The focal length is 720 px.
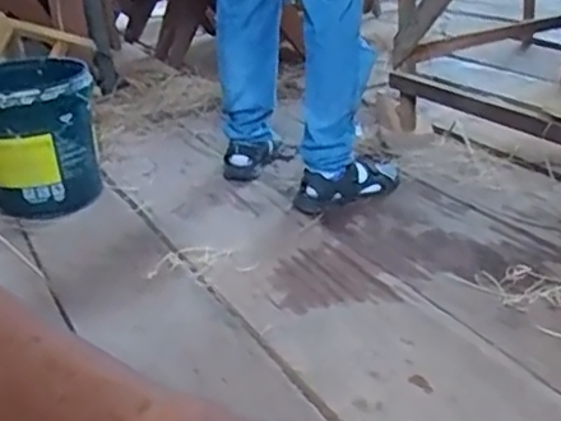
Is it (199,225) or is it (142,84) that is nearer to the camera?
(199,225)

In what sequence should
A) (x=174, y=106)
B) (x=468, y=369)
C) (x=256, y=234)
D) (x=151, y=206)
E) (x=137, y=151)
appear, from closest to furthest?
1. (x=468, y=369)
2. (x=256, y=234)
3. (x=151, y=206)
4. (x=137, y=151)
5. (x=174, y=106)

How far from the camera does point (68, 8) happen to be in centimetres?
260.1

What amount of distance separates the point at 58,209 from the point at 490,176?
1.063 meters

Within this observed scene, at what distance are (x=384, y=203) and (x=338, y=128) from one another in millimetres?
209

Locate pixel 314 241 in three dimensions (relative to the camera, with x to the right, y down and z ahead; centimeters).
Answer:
(7.4, 6.8, 156.2)

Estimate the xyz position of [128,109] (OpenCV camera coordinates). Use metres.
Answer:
(-0.504, -0.337, 2.466)

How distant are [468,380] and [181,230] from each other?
0.807 metres

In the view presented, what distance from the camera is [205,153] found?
206.3 centimetres

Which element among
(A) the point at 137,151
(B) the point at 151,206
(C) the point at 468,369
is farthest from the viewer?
(A) the point at 137,151

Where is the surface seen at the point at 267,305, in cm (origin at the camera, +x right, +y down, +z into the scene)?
(-2.5, 18.0, 135.9)

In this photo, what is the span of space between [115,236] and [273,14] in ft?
2.172

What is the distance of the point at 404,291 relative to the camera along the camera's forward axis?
134.6 cm

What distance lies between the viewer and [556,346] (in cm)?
114.6

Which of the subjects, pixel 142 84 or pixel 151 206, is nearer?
pixel 151 206

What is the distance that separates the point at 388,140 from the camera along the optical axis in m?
1.996

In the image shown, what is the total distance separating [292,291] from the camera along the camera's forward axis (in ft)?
4.609

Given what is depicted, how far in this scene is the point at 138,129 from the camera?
7.792 ft

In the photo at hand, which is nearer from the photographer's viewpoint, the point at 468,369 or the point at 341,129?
the point at 468,369

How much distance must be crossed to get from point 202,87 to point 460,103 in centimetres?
109.0

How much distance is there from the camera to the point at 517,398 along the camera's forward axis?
1039mm

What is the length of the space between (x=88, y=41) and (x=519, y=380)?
1941 millimetres

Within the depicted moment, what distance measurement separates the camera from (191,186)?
6.186 feet
